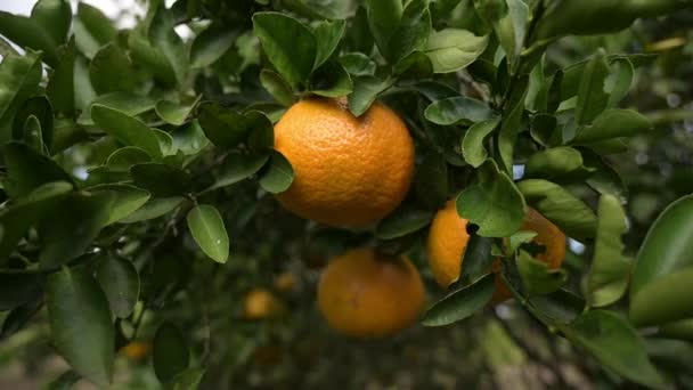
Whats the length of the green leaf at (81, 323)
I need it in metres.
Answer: 0.059 metres
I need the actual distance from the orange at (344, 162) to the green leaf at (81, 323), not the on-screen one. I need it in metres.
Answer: 0.158 metres
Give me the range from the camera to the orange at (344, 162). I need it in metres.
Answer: 0.510 metres
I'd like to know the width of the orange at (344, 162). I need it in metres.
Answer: 0.071 metres
